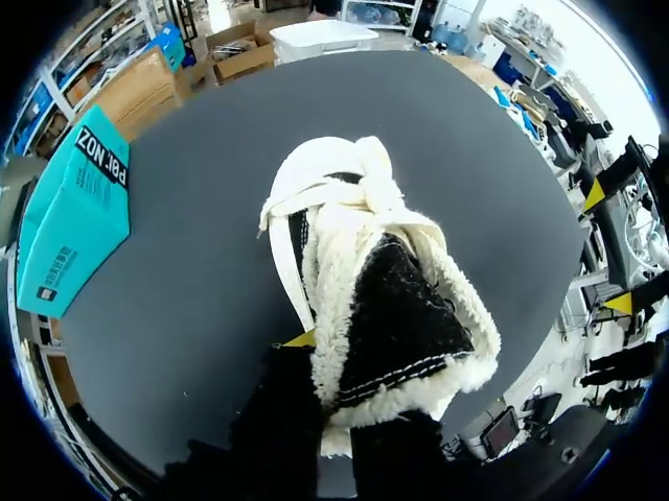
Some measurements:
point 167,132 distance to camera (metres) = 0.275
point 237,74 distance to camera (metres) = 1.119
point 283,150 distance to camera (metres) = 0.263
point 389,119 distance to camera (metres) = 0.292
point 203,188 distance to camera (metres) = 0.242
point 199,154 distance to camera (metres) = 0.258
